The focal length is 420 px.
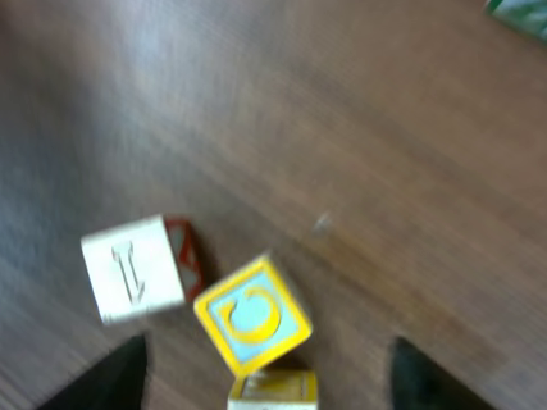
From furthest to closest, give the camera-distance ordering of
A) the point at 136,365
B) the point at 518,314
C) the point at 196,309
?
1. the point at 518,314
2. the point at 196,309
3. the point at 136,365

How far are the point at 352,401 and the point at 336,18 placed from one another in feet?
0.49

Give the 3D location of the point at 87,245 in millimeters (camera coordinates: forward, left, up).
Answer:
(138, 62, -13)

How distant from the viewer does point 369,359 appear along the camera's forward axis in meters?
0.16

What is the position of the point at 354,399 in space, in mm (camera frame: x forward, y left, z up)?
(160, -31, -75)

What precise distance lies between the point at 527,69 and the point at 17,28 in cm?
20.8

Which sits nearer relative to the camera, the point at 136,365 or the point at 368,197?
the point at 136,365

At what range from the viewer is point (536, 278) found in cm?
15.7

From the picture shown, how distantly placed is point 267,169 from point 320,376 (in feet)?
0.27

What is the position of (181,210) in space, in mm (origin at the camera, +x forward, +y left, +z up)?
(167, 37, -2)

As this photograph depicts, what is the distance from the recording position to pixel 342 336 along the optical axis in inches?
6.34

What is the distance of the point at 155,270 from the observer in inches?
5.36

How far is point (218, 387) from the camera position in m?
0.16

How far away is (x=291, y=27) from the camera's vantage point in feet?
0.55

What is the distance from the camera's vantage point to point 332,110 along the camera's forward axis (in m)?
0.16

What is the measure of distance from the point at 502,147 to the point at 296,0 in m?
0.10

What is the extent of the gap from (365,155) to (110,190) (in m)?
0.10

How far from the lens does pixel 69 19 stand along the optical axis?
172mm

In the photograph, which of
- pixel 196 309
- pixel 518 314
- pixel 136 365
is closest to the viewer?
pixel 136 365

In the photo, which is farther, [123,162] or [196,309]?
[123,162]

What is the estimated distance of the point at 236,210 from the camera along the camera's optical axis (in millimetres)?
165

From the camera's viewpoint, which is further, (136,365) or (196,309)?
(196,309)

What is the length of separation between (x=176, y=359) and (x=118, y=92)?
0.11 meters
